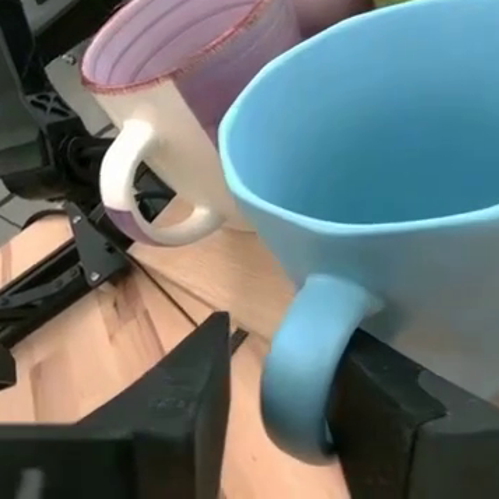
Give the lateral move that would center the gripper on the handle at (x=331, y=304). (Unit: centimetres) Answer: Right: 0.8 cm
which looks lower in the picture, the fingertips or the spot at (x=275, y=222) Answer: The fingertips
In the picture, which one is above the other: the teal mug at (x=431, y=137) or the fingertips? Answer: The teal mug at (x=431, y=137)
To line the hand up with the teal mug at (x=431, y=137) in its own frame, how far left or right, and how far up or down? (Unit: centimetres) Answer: Right: 4.6 cm, then up: 4.1 cm
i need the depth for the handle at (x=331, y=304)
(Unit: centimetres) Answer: 8.5 cm
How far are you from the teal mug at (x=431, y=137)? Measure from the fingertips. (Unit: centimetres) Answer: 7.1 cm
